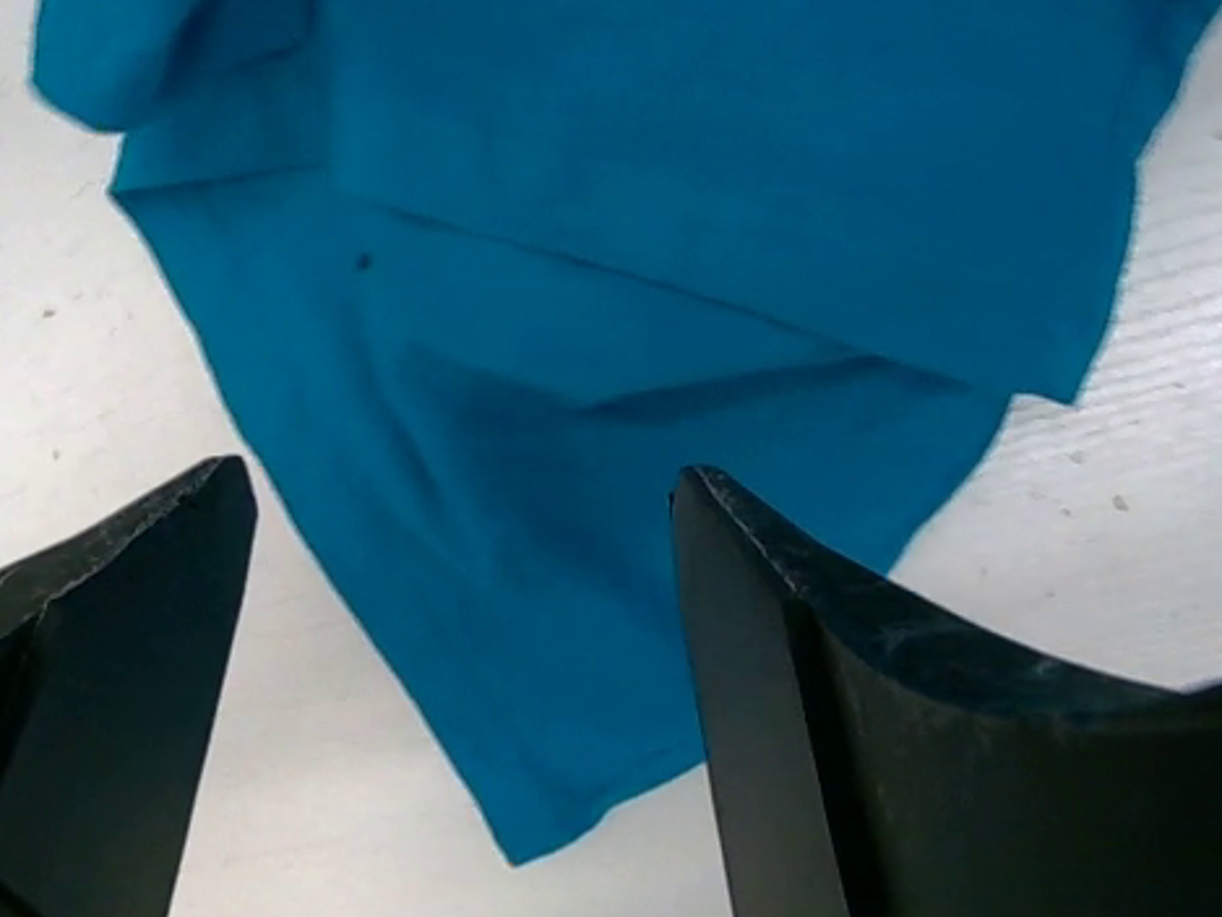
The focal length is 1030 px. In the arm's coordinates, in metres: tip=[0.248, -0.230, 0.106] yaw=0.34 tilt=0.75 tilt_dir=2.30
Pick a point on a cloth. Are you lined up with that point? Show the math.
Cloth: pixel (613, 113)
Spot straight below the gripper: (579, 389)
Offset right in the picture ≈ 0.006 m
Offset up in the picture ≈ 0.056 m
Picture right, in the arm's axes = (cos(yaw), sin(yaw)) = (cos(0.34), sin(0.34)) = (0.943, 0.333)
Picture up, in the arm's axes = (-sin(yaw), cos(yaw)) = (-0.333, 0.943)
Move = offset right * picture right + offset up * picture up = 0.006 * (0.943, 0.333) + 0.056 * (-0.333, 0.943) = (-0.013, 0.055) m
Goal = tip + move = (0.248, -0.230) + (-0.013, 0.055) = (0.235, -0.175) m
Distance to move = sqrt((-0.013)^2 + 0.055^2) = 0.057 m
Lined up (within 0.02 m)? 0.057 >= 0.02, so no
